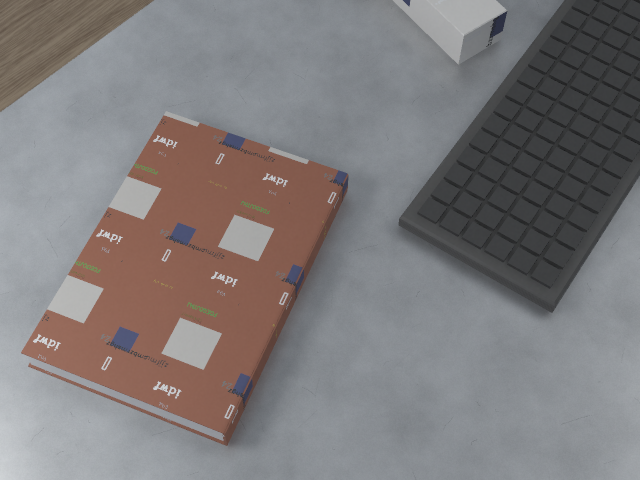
**Where along the depth axis is the point at (472, 219), counting from the camera? [centimeters] Reply in plain English.**
I'd estimate 80.6 cm.

**Tell me the distance from the camera to the book at (189, 276). [centimeters] Reply in plain English.**
I'd estimate 76.8 cm.

**Between the point at (293, 230) and the point at (55, 3), which is nearer the lens? Reply in plain English.**
The point at (293, 230) is closer to the camera.

**For this image, determine the depth of the point at (609, 189). [centimeters] Reply in plain English.**
Approximately 81.7 cm.

**How far apart are the book at (189, 276) and the point at (293, 230) in real space, point to point? [centimeters] Reply in plain English.**
Estimated: 8.2 cm.

**depth of the point at (495, 268)
[centimeters] Reply in plain English.**
It's roughly 78.5 cm from the lens.

